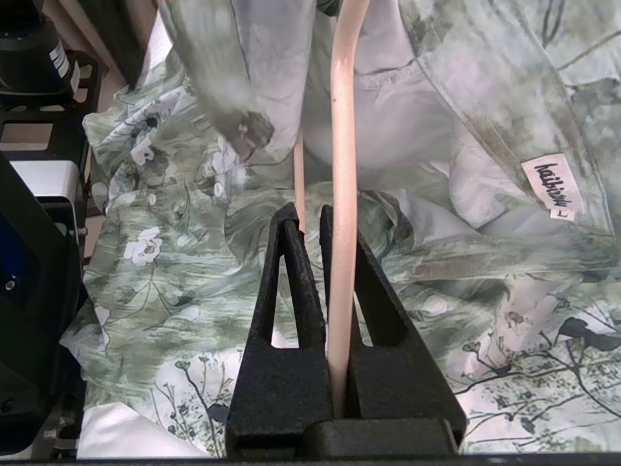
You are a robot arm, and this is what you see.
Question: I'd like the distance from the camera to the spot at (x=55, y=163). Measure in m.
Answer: Looks like 0.456 m.

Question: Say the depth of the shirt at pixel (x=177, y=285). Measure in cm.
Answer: 36.7 cm.

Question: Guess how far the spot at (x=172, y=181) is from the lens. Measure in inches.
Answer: Its depth is about 16.5 in.

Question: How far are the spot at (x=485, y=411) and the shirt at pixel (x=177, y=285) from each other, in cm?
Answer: Looks like 26.0 cm.

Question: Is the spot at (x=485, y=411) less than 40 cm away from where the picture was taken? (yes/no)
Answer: Yes

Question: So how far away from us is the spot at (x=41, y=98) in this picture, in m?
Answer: Around 0.508 m.

